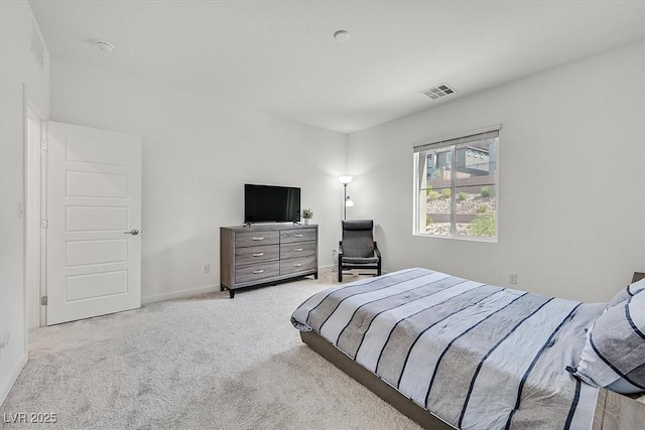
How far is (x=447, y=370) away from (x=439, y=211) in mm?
3174

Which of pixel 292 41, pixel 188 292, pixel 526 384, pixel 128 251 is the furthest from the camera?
pixel 188 292

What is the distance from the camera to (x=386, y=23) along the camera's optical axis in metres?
2.35

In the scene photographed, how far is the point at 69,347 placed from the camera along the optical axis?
2316 millimetres

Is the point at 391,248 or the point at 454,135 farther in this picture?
the point at 391,248

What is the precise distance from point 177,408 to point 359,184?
4302 mm

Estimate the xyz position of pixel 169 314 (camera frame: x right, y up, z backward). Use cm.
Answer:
(-164, -107, -307)

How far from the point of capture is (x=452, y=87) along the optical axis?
11.5ft

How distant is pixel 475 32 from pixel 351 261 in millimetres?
3089

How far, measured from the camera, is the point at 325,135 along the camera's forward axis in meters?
5.24

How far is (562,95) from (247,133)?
384cm

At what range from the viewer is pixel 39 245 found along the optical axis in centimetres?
273

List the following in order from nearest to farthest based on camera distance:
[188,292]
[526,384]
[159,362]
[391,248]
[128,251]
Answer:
1. [526,384]
2. [159,362]
3. [128,251]
4. [188,292]
5. [391,248]

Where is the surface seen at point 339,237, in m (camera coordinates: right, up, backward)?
(0.32, -0.43, -5.54)

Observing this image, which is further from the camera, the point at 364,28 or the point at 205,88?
the point at 205,88

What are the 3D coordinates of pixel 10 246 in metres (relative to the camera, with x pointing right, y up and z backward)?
(-2.03, -0.20, -1.86)

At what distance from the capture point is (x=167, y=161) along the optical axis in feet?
11.7

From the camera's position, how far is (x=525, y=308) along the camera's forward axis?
188 centimetres

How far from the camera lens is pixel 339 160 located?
5.46 m

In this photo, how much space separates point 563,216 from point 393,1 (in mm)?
2718

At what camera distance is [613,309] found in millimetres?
1295

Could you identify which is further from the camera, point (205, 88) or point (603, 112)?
point (205, 88)

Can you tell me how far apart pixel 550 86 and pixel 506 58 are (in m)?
0.68
